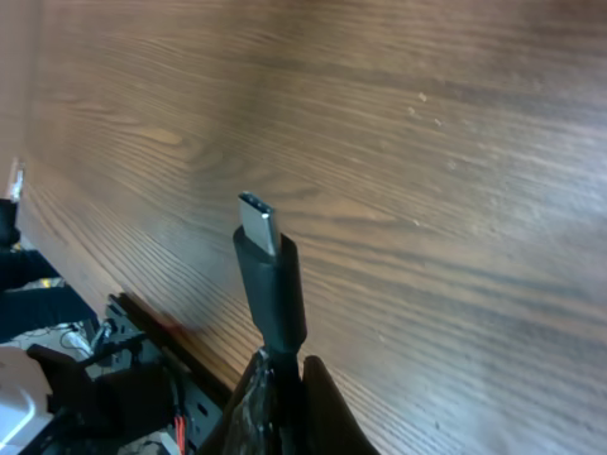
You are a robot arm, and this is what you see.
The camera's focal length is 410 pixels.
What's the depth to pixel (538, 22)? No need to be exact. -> Looks like 22 cm.
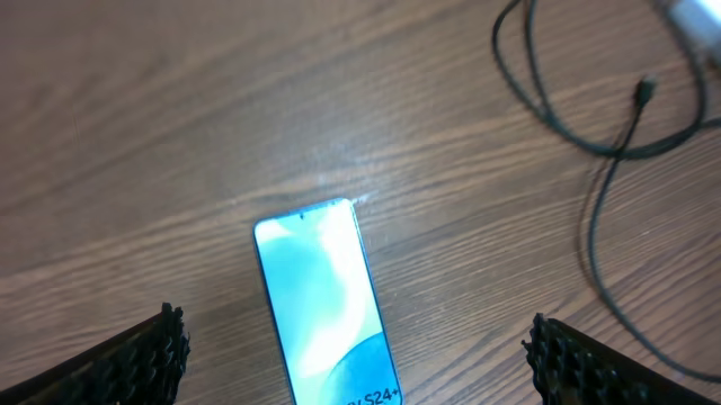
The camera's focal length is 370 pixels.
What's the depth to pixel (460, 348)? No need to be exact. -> Looks like 28 cm.
